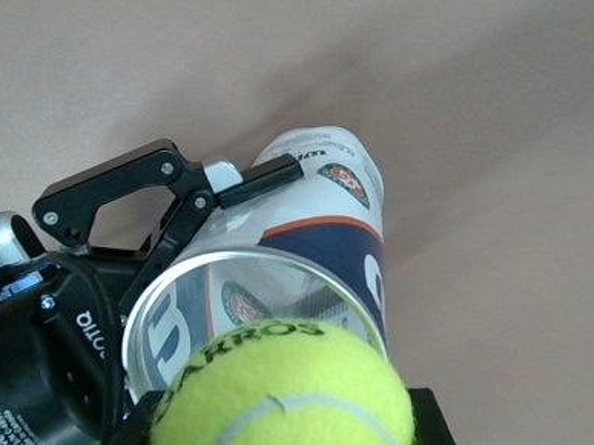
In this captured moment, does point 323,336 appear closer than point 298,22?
Yes

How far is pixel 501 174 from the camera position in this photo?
0.370 meters

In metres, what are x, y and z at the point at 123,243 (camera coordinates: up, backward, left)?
(-0.014, -0.421, 0.120)

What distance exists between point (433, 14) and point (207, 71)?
14.2cm

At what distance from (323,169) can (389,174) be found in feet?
0.385

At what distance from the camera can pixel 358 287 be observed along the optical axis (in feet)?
0.644

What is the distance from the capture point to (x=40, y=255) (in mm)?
255

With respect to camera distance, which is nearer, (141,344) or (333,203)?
(141,344)

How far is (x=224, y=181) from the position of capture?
254mm

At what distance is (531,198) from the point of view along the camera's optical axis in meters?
0.373

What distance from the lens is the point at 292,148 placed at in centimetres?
30.1

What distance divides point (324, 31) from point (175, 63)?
0.095 meters

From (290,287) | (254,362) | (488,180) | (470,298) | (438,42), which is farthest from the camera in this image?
(470,298)

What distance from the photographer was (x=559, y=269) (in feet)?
1.272

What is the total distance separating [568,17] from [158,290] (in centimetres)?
27.9

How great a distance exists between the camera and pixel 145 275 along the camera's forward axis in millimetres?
240

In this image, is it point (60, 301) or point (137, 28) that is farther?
point (137, 28)

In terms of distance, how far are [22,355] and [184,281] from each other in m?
0.059

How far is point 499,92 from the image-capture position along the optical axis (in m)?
0.352

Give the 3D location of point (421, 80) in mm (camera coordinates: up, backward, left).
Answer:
(87, -356, -76)

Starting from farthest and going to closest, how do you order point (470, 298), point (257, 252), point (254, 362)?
point (470, 298) → point (257, 252) → point (254, 362)

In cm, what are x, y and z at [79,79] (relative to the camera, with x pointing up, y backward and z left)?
(9.2, -38.3, 13.9)

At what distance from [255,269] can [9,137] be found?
26.9cm
